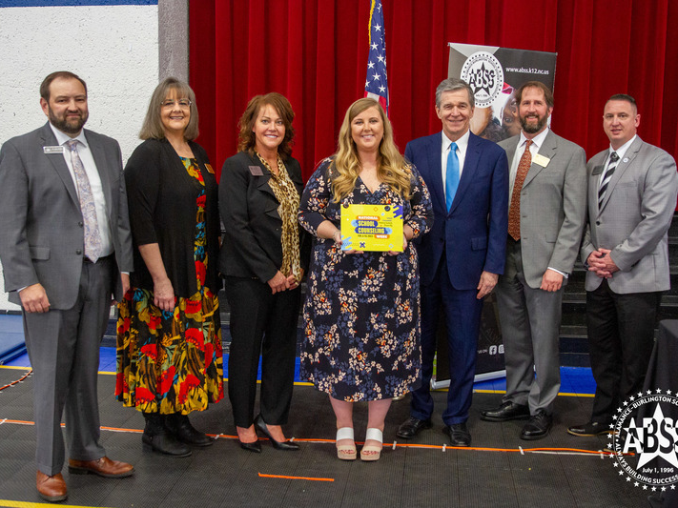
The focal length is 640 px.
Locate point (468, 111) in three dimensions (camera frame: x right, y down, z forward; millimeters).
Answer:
(614, -672, 3020)

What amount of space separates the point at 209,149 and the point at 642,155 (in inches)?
148

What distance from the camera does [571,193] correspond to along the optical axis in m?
3.13

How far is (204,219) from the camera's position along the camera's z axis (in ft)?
9.64

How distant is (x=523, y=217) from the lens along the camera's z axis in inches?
125

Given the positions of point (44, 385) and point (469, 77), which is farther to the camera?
point (469, 77)

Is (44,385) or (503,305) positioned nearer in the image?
(44,385)

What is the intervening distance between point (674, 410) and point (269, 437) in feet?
5.95

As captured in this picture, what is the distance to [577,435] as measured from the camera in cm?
323

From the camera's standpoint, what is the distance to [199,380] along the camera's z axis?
9.78 ft

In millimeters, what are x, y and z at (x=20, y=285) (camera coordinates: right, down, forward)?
(-1194, 118, 2419)

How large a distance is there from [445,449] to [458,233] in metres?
1.04

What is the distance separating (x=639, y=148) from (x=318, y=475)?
215cm

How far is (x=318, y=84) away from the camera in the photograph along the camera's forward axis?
5394mm

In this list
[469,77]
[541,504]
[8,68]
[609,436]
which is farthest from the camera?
[8,68]

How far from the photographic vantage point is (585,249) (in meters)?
3.22

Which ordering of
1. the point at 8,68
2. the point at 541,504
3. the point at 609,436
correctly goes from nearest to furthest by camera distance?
the point at 541,504, the point at 609,436, the point at 8,68

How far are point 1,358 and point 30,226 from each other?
7.64 ft

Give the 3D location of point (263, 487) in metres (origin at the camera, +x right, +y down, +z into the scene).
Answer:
(-0.32, 0.99, 2.71)

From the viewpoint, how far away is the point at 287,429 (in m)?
3.34

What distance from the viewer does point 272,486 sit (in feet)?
8.91

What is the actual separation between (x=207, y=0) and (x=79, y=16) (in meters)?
1.06
